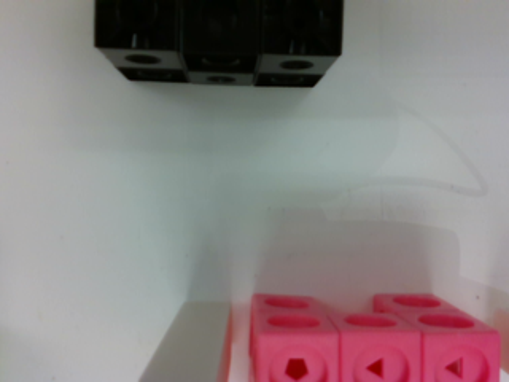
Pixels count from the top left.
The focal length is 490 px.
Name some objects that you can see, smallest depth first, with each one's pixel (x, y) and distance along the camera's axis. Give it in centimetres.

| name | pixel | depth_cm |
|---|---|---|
| black plastic cube block | [140, 37] | 11.4 |
| black plastic cube block | [220, 38] | 11.5 |
| black plastic cube block | [301, 40] | 11.6 |
| black plastic cube block | [264, 80] | 14.2 |

